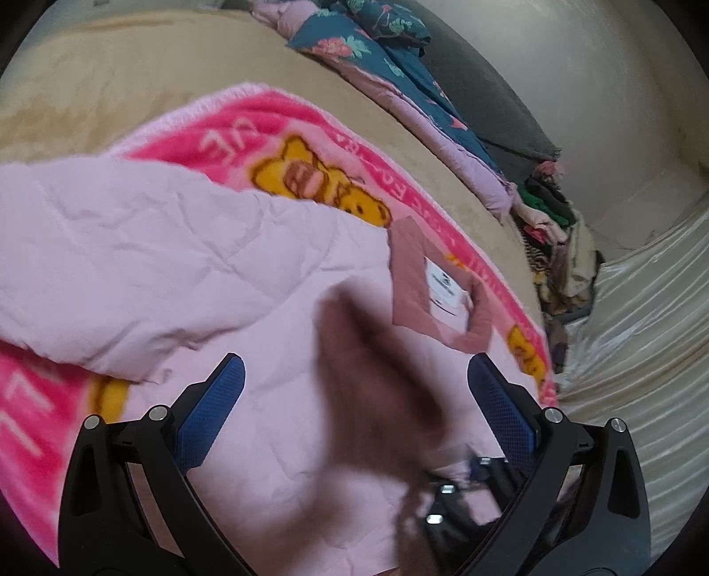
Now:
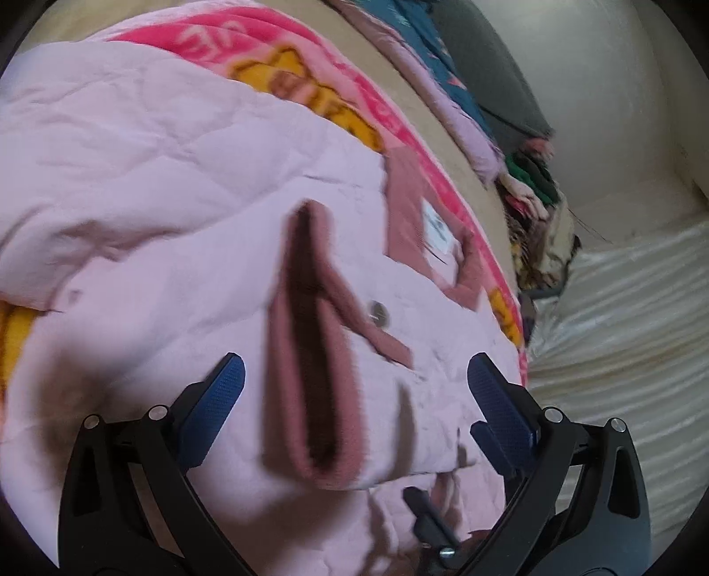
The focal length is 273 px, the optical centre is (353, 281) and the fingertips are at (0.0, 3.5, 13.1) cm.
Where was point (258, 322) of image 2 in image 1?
[300, 383]
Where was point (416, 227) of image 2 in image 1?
[421, 291]
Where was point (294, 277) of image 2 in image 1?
[322, 351]
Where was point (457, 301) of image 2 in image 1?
[465, 350]
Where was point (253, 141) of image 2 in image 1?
[277, 248]
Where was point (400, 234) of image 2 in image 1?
[405, 302]
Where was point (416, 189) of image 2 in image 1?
[417, 256]
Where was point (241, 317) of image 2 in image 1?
[288, 380]
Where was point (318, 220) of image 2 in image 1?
[336, 306]
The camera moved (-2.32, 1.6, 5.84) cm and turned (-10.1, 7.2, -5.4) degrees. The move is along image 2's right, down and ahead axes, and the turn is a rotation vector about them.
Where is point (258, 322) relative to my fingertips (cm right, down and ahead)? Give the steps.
Match in image 1: (300, 383)
Lens distortion: small
Without the rotation = (300, 383) rotated by (10.1, -7.2, 5.4) degrees = (260, 327)
Shift in y = 327 - 322 = 5 px, too small to triangulate
Depth by eye ~ 12.6 cm
Right of the camera ~ -4.6 cm
Down from the camera ~ 2.0 cm
Offset = (right, down, depth) - fingertips = (-4.6, 2.0, 12.6) - (0.0, 3.5, 13.1) = (-4.6, -1.5, -0.5) cm
Between the fingers? maybe
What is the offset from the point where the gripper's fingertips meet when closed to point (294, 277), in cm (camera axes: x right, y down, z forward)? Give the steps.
Match in image 1: (322, 351)
Lens distortion: too large to triangulate
Depth by eye ~ 14.1 cm
Right of the camera = (x - centre x) * depth / focal length = (294 - 353) * 14.1 / 273 = -3.0 cm
Down from the camera = (y - centre y) * depth / focal length = (277 - 281) * 14.1 / 273 = -0.2 cm
Offset = (right, down, depth) - fingertips = (-3.0, -0.2, 14.1) - (0.0, 3.5, 13.1) = (-3.0, -3.7, 1.0) cm
Between the fingers? no
